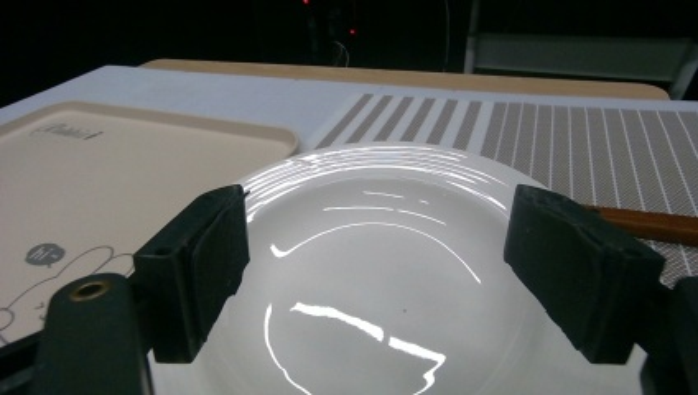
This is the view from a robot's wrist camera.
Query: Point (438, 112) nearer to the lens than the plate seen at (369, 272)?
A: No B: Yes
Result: A: No
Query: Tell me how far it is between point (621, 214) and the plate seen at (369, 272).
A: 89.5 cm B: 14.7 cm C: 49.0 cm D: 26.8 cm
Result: B: 14.7 cm
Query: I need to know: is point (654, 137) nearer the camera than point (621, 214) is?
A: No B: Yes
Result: A: No
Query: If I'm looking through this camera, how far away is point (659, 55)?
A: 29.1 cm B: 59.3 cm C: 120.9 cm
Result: C: 120.9 cm
